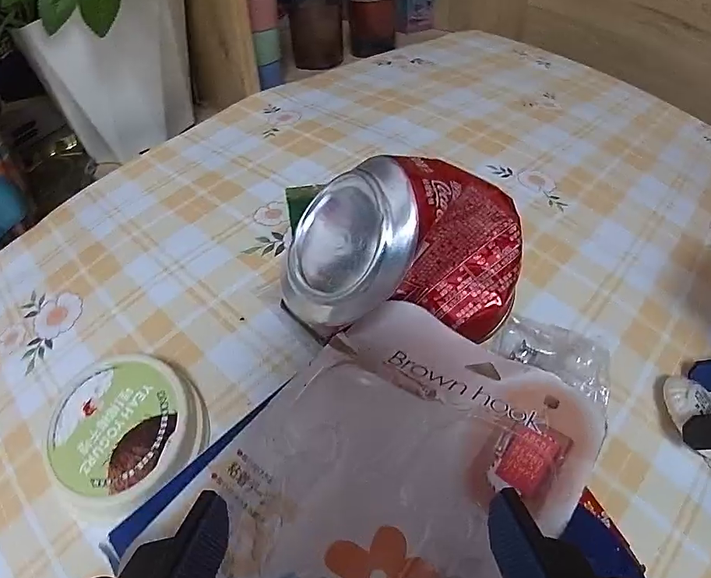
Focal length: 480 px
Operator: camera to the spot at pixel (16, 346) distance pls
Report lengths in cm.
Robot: 25.4 cm.
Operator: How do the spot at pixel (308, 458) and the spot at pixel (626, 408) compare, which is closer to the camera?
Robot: The spot at pixel (308, 458).
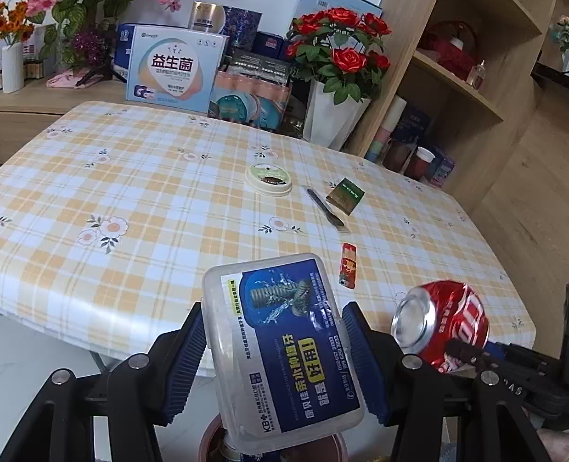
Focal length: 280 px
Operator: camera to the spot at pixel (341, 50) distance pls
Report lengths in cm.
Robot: 55.5 cm.
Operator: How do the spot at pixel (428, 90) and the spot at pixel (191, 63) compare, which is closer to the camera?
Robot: The spot at pixel (191, 63).
